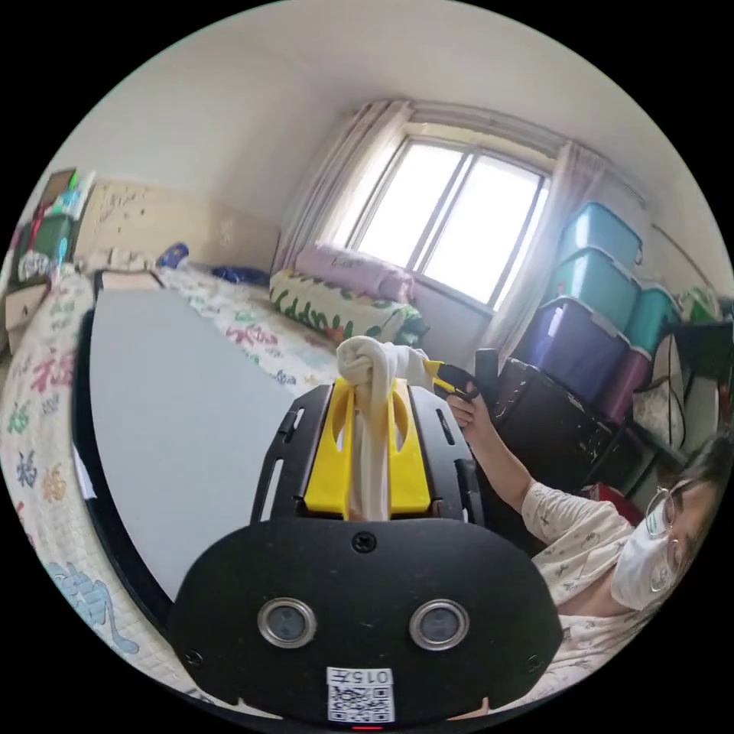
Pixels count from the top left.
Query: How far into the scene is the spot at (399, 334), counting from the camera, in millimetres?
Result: About 1353 mm.
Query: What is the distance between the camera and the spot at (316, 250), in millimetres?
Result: The spot at (316, 250) sits about 1605 mm away.
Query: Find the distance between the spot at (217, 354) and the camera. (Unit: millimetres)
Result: Maybe 626 mm.
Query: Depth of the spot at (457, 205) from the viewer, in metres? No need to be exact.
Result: It's 1.70 m away.
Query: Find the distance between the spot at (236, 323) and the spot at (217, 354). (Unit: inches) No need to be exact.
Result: The distance is about 16 in.
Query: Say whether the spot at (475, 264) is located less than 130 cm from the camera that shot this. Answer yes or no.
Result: No
